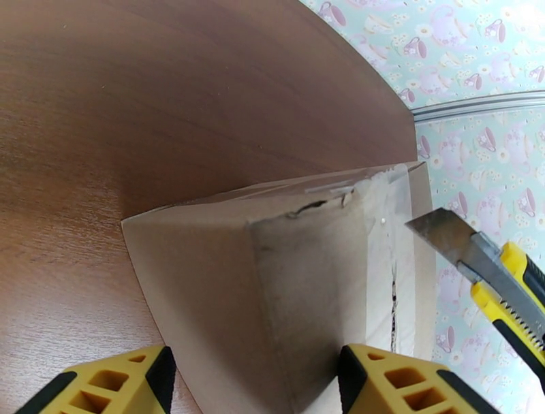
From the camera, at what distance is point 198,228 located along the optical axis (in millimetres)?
86

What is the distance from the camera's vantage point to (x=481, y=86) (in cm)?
46.1

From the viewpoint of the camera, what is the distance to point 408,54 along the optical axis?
1.505 feet

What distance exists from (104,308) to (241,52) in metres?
0.28

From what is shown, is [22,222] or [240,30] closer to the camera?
[22,222]

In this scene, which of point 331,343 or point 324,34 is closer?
point 331,343

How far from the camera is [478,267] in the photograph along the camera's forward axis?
85 millimetres

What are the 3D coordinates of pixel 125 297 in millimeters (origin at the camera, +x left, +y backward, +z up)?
(100, -192, -63)

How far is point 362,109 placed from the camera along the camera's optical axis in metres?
0.43

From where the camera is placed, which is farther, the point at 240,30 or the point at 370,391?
the point at 240,30

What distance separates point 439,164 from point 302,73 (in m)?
0.50

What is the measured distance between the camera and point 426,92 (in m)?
0.57

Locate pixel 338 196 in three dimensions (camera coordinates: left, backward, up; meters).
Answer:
(-0.024, -0.084, 0.005)

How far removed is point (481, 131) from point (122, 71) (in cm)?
75.7

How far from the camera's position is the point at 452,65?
439mm

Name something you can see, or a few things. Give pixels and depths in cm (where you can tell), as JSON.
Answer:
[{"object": "blade", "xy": [442, 231]}, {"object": "ragged little tear", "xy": [320, 205], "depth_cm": 7.9}, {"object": "utility knife", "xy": [497, 279]}, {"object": "clear tape strip", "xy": [385, 217]}]

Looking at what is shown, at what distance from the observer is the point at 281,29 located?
312mm

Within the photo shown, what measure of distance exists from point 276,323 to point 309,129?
0.30 metres
